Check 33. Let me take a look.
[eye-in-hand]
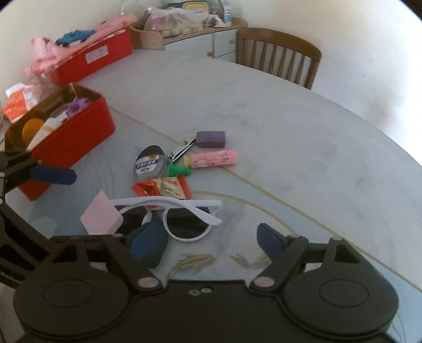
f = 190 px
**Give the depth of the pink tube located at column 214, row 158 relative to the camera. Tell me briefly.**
The camera is 218 millimetres from the pink tube located at column 214, row 158.

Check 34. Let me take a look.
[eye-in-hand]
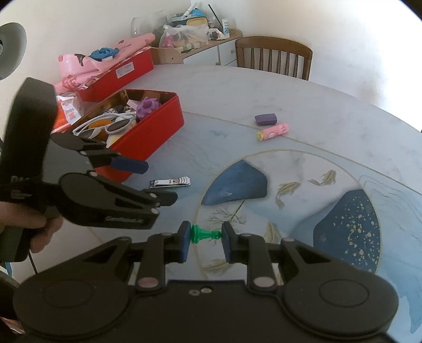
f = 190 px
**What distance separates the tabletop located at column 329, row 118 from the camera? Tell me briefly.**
Close to 334 millimetres.

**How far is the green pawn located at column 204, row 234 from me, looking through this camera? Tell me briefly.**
Roughly 134 millimetres.

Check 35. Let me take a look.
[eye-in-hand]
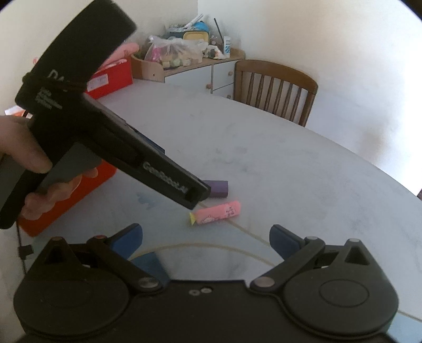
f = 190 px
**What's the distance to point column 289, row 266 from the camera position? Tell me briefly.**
It's 65 millimetres away.

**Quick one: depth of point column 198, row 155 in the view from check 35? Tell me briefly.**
The camera is 313 millimetres from point column 198, row 155 in the view from check 35.

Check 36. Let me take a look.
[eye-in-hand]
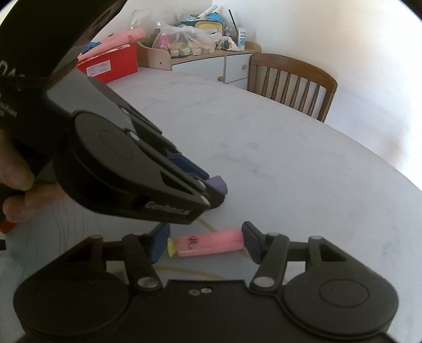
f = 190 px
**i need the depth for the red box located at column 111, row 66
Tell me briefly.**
The red box located at column 111, row 66 sits about 476 millimetres away.

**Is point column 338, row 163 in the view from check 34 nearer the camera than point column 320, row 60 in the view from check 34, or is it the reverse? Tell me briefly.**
It looks like point column 338, row 163 in the view from check 34 is nearer.

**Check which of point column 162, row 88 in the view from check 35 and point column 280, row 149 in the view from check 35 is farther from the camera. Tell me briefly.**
Point column 162, row 88 in the view from check 35.

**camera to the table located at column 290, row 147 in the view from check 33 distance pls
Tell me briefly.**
About 247 millimetres from the camera.

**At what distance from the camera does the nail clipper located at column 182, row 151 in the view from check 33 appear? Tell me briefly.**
238 millimetres from the camera.

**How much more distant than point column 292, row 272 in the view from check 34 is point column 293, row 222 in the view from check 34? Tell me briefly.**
Point column 293, row 222 in the view from check 34 is farther by 143 millimetres.

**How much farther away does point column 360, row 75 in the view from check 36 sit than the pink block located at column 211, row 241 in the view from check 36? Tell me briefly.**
Depth difference is 444 millimetres.

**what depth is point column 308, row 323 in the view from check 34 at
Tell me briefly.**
Around 35 millimetres.

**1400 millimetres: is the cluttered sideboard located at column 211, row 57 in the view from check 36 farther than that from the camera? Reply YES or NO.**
NO

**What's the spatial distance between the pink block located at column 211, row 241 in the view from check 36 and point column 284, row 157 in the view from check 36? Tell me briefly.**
roughly 160 millimetres

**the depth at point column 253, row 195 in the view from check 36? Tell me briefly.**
I'd say 198 millimetres.

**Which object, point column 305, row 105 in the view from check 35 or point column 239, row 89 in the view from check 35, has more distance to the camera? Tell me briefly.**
Point column 239, row 89 in the view from check 35 lies farther out.

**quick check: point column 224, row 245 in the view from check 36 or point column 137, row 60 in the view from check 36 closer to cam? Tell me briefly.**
Point column 224, row 245 in the view from check 36, it seems.

